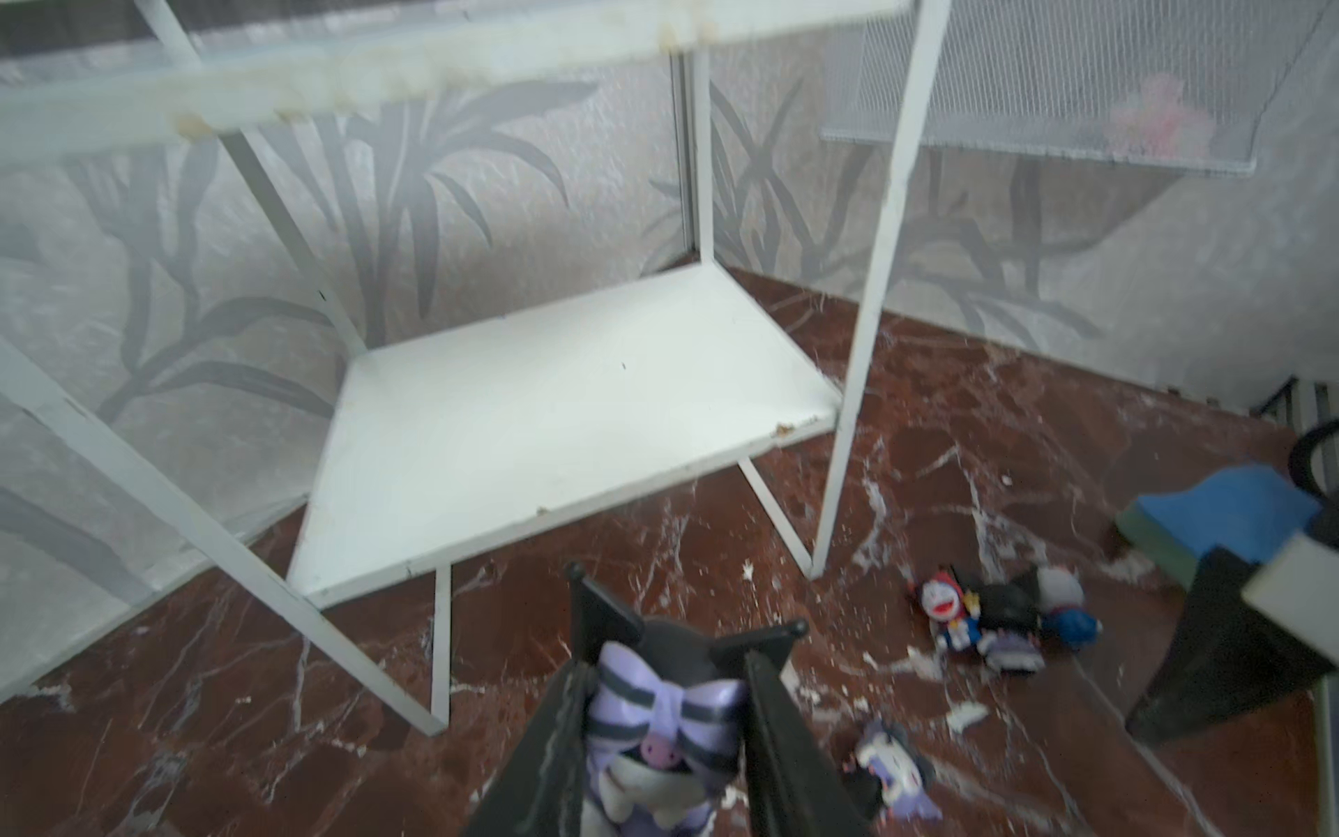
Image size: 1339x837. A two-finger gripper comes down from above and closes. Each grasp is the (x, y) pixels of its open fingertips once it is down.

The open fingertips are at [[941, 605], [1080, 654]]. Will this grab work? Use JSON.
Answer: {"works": false, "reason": "too_narrow"}

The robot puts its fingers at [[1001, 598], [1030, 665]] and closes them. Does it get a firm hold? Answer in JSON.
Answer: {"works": false, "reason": "too_narrow"}

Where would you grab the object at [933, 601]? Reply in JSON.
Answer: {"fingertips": [[988, 572], [1030, 697]]}

